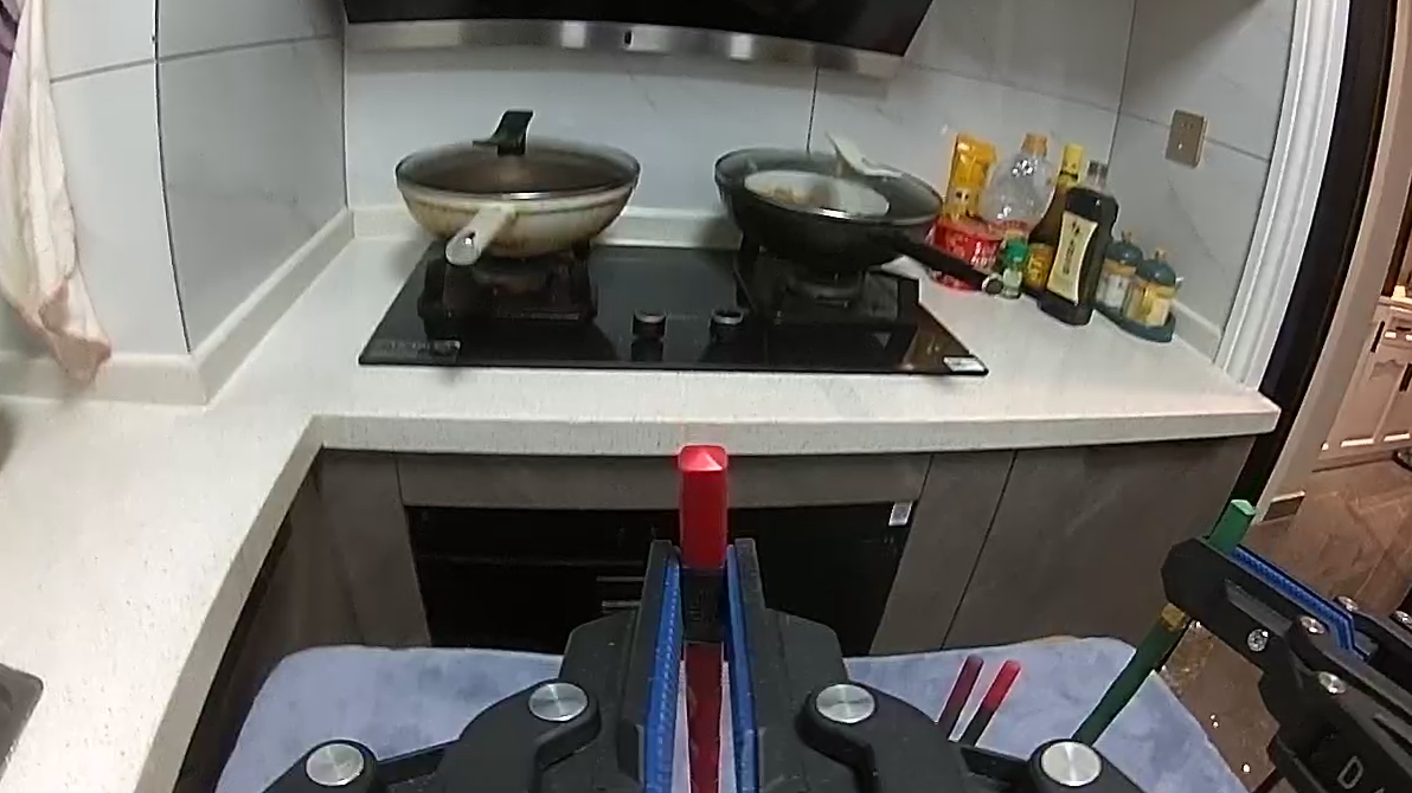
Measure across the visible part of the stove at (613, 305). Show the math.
Actual size: about 73.0 cm
Opposite edges: (393, 301), (927, 311)
Size in the image = sqrt((927 - 393)^2 + (311 - 301)^2) = 534 px
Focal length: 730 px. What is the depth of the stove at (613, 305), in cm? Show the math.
Distance = focal length * actual size / size in the image = 730 * 73.0 / 534 = 99.8 cm
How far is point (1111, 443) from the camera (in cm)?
85.8
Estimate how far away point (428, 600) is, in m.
0.817
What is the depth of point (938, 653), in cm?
53.0
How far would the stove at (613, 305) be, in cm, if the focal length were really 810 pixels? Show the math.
Distance = focal length * actual size / size in the image = 810 * 73.0 / 534 = 110.7 cm
